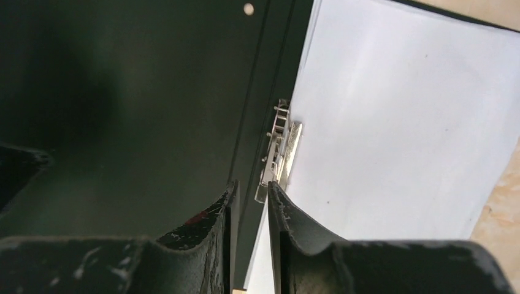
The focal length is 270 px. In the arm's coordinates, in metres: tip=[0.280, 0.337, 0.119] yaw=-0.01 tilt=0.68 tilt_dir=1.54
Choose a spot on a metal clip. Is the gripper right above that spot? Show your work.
Metal clip: at (286, 131)
Where the gripper would land: (253, 150)
Error right in the image ≈ 0.031 m
Error up in the image ≈ 0.018 m
Image right, in the arm's axes = (cos(yaw), sin(yaw)) = (cos(-0.01), sin(-0.01)) = (1.000, -0.010)
Image up, in the arm's axes = (-sin(yaw), cos(yaw)) = (0.010, 1.000)
Move = error right · image right + error up · image up = 0.031 · (1.000, -0.010) + 0.018 · (0.010, 1.000) = (0.031, 0.018) m
Goal = tip + move = (0.280, 0.337) + (0.031, 0.018) = (0.311, 0.355) m
Distance to move = √(0.031² + 0.018²) = 0.036 m
Lined up (within 0.02 m)? 0.036 ≥ 0.02, so no
